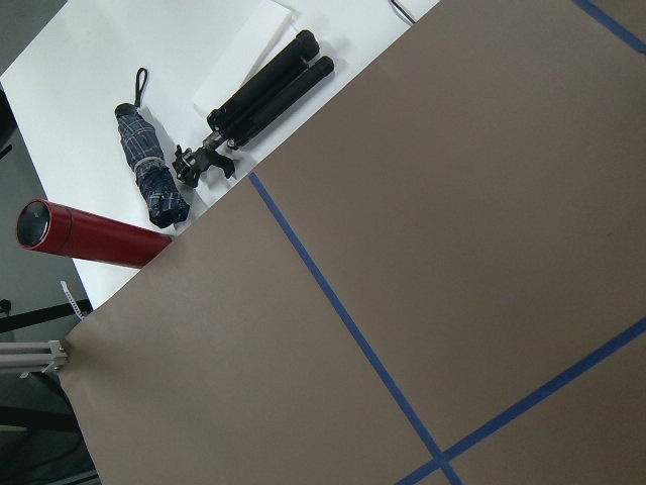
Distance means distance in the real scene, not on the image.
the spot at column 363, row 76–the spot at column 236, row 165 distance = 26.6 centimetres
the spot at column 236, row 165 camera distance = 74.5 centimetres
distance camera to the spot at column 85, row 143 = 89.5 centimetres
straight-line distance the spot at column 330, row 172 to the spot at column 85, row 143 = 57.6 centimetres
